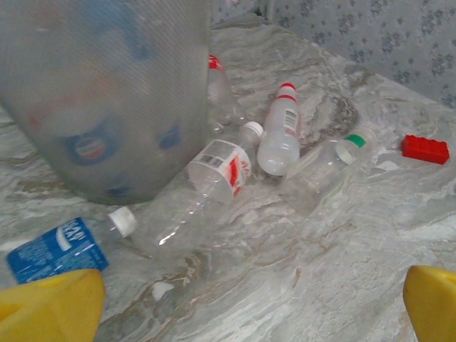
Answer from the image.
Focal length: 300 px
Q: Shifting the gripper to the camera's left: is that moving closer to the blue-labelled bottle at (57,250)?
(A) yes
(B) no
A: A
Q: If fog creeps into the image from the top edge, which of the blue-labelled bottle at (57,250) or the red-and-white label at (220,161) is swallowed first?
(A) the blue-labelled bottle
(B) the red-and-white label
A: B
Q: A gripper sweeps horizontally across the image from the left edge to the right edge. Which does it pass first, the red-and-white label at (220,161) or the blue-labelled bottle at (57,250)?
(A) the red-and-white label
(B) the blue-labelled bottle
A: B
